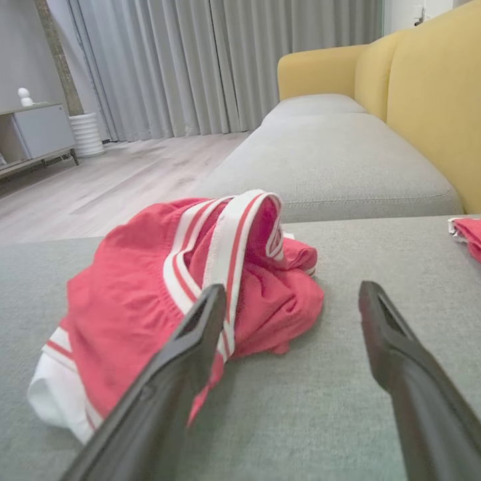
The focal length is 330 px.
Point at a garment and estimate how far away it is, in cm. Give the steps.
Pixel: (151, 268)
Opposite edges: (33, 407), (282, 233)
Span in pixels = √((282 - 33)² + (407 - 233)²) = 304 px
Real span ≈ 18.1 cm
Depth = focal length · real span / span in pixels = 330 · 18.1 / 304 = 19.6 cm
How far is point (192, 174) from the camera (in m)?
2.176
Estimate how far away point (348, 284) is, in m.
0.284
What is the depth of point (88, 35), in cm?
318.4
